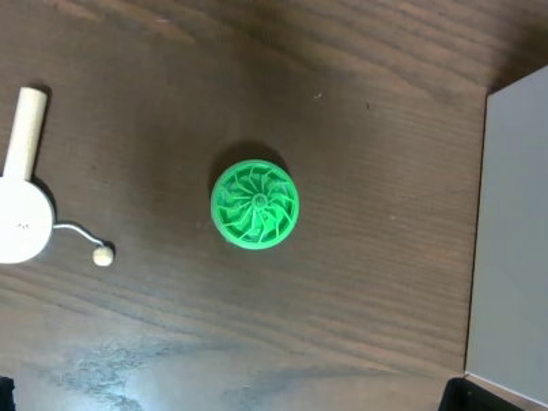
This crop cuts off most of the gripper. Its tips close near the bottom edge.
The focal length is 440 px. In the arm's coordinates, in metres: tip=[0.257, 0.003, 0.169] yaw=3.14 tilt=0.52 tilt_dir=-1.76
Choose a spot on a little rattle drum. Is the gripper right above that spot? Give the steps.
Little rattle drum: at (7, 211)
Where the gripper would land: (188, 314)
Error right in the image ≈ -0.106 m
Error up in the image ≈ 0.061 m
Image right, in the arm's axes = (cos(yaw), sin(yaw)) = (cos(3.14), sin(3.14)) = (-1.000, 0.002)
Image up, in the arm's axes = (-sin(yaw), cos(yaw)) = (-0.002, -1.000)
Move = error right × image right + error up × image up = -0.106 × (-1.000, 0.002) + 0.061 × (-0.002, -1.000) = (0.106, -0.061) m
Target = tip + move = (0.257, 0.003) + (0.106, -0.061) = (0.363, -0.058) m
Distance to move = √(0.106² + (-0.061)²) = 0.122 m
Lined up (within 0.02 m)? 0.122 ≥ 0.02, so no
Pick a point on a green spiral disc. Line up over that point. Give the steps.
Green spiral disc: at (254, 198)
Where the gripper would land: (188, 314)
Error right in the image ≈ 0.036 m
Error up in the image ≈ 0.069 m
Image right, in the arm's axes = (cos(yaw), sin(yaw)) = (cos(3.14), sin(3.14)) = (-1.000, 0.002)
Image up, in the arm's axes = (-sin(yaw), cos(yaw)) = (-0.002, -1.000)
Move = error right × image right + error up × image up = 0.036 × (-1.000, 0.002) + 0.069 × (-0.002, -1.000) = (-0.036, -0.069) m
Target = tip + move = (0.257, 0.003) + (-0.036, -0.069) = (0.221, -0.066) m
Distance to move = √((-0.036)² + (-0.069)²) = 0.078 m
Lined up already (within 0.02 m)? 0.078 ≥ 0.02, so no
